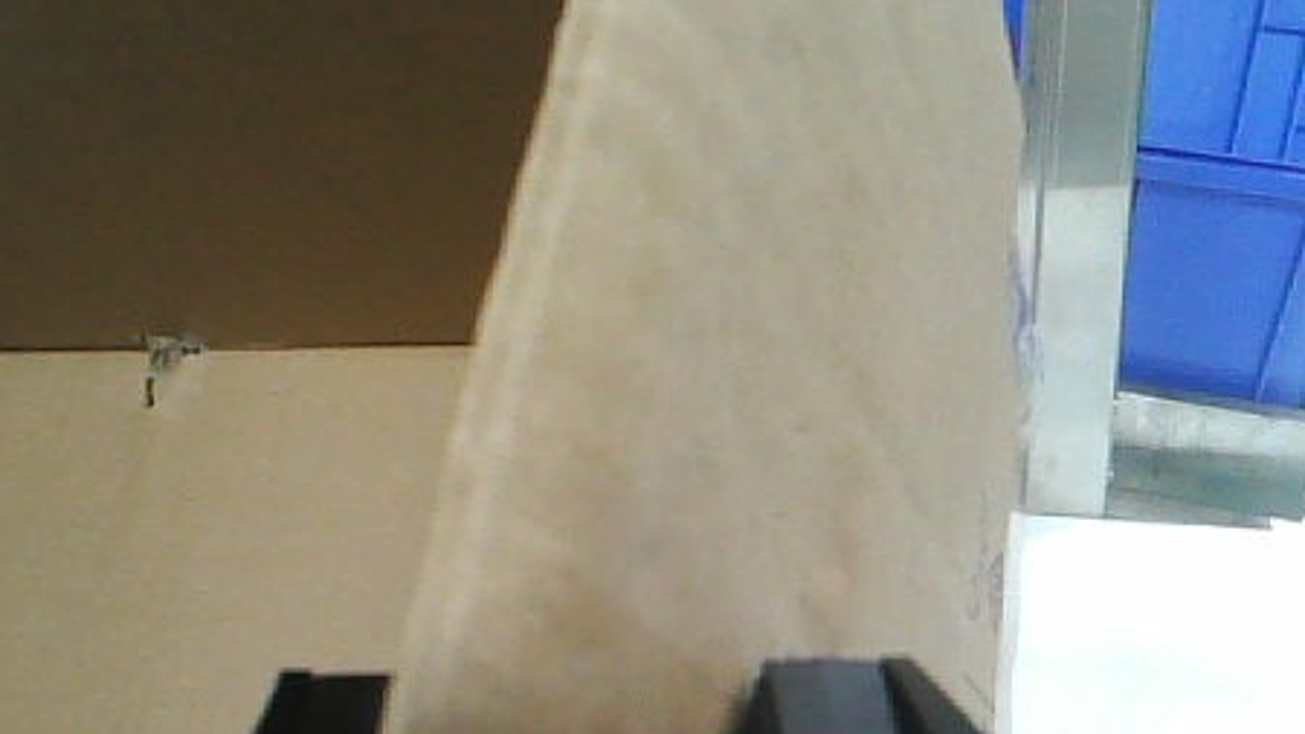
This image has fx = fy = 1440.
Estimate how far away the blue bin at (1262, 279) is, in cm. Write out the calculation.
Actual span ≈ 14.3 cm
Endpoints: (1250, 398), (1274, 167)
Apparent span = sqrt((1274 - 1250)^2 + (398 - 167)^2) = 232 px
Distance = focal length * actual span / apparent span = 1440 * 14.3 / 232 = 88.8 cm
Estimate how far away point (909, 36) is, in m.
0.15
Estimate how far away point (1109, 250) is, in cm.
72.6
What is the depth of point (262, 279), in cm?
33.3
